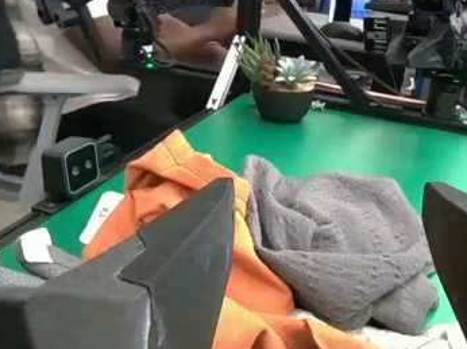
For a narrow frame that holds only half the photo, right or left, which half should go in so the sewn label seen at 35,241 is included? left
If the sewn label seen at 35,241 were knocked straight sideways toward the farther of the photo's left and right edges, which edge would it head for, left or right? right
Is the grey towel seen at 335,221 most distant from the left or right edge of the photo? left
